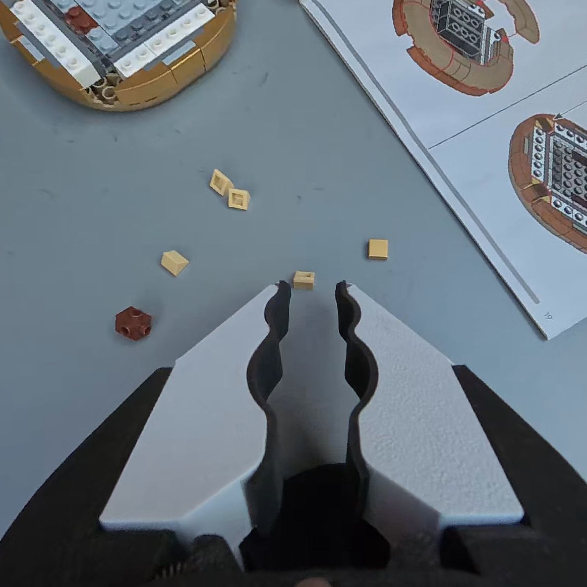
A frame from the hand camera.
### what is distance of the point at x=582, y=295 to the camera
15.7 centimetres

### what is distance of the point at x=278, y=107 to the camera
19.5 centimetres

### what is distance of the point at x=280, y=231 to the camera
17.6 centimetres

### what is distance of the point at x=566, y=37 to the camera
19.5 centimetres

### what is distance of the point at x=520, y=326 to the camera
15.6 centimetres

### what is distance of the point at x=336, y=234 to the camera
17.4 centimetres

